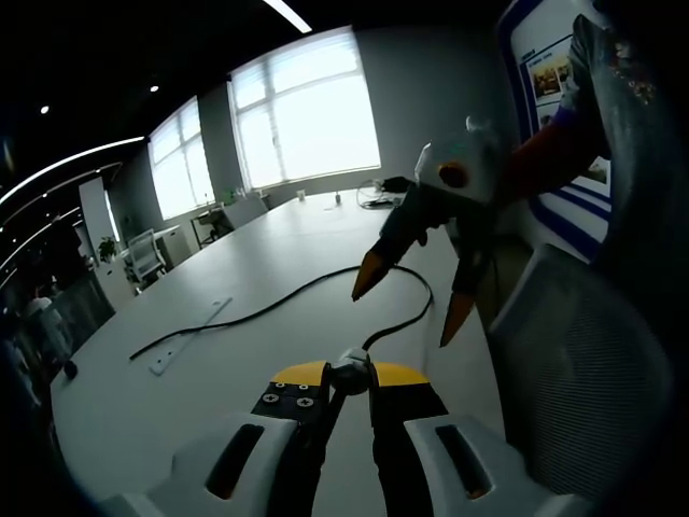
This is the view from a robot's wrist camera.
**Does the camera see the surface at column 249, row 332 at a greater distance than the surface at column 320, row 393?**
Yes.

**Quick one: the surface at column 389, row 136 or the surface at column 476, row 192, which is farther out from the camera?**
The surface at column 389, row 136.

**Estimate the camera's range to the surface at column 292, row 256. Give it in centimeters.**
73.4 centimeters.

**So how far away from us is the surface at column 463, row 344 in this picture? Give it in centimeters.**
29.4 centimeters.

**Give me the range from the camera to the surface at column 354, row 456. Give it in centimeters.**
17.9 centimeters.

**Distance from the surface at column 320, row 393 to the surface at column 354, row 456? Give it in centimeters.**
18.7 centimeters.

